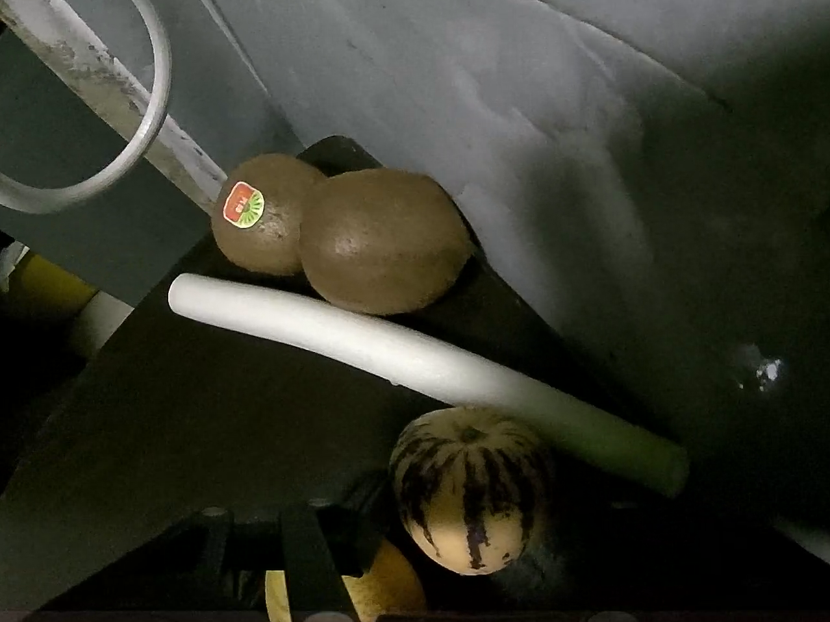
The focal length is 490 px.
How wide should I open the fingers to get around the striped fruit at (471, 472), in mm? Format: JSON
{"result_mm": 45}
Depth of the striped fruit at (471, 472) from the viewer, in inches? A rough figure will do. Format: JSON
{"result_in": 5}
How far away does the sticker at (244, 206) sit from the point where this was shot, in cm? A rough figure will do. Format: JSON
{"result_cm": 19}
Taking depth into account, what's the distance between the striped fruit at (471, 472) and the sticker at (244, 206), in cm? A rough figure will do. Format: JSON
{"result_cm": 15}
